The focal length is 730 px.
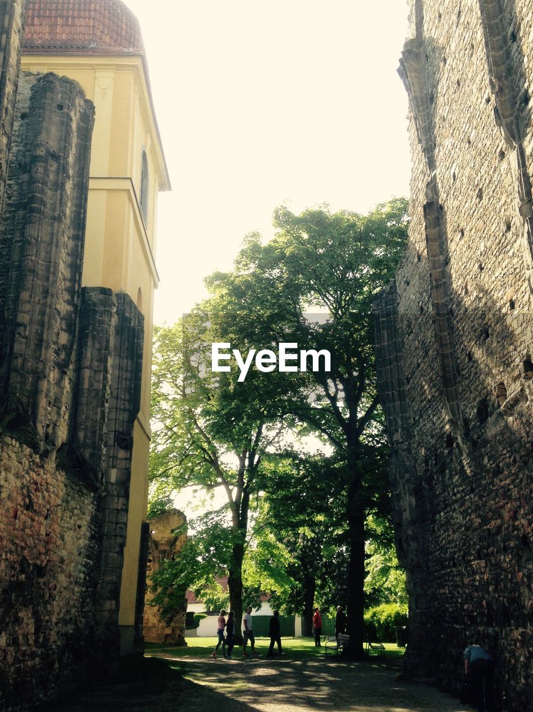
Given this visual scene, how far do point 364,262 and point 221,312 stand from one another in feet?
15.3

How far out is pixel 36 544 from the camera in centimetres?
954

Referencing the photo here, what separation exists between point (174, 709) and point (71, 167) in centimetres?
867

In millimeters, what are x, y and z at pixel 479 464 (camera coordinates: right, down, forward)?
(3000, 1533, 10230)

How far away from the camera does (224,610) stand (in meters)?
20.1

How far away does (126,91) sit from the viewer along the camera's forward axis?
20031mm

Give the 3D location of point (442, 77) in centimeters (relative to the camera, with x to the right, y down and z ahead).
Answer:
(299, -473, 1236)

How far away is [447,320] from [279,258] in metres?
11.0

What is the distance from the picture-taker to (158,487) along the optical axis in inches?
1025

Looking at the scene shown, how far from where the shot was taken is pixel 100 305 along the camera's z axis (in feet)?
45.1

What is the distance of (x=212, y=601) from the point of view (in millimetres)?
24862

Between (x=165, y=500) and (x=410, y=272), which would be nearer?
(x=410, y=272)

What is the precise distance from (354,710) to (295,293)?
14.0m

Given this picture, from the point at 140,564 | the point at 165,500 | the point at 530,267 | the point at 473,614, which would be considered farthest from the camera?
the point at 165,500

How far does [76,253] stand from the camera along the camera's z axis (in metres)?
12.4

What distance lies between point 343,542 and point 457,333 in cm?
988

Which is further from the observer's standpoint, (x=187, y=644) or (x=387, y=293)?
(x=187, y=644)

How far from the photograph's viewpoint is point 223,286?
23298 mm

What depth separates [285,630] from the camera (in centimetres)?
4206

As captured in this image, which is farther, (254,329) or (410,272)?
(254,329)

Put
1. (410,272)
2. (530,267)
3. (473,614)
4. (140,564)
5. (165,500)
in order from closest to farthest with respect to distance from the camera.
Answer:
(530,267) < (473,614) < (410,272) < (140,564) < (165,500)

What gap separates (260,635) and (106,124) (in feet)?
103

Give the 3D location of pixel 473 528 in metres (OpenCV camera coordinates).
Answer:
(3.06, 2.55, 10.74)
